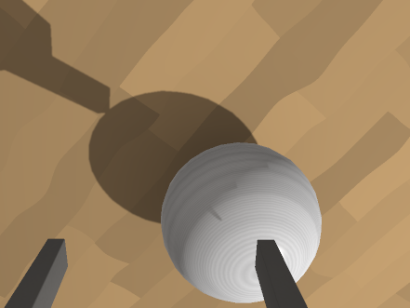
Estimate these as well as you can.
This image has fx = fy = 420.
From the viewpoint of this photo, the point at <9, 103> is 18.0cm away.
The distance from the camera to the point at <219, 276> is 15.6cm.
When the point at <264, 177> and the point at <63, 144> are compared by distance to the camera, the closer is the point at <264, 177>.
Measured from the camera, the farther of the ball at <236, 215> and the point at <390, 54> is the point at <390, 54>.
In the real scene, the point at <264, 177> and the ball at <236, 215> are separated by 1.9cm, point to point.
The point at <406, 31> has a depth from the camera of 19.6cm.
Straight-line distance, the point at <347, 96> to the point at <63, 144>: 13.7cm.
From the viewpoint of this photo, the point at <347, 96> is 20.5cm away.
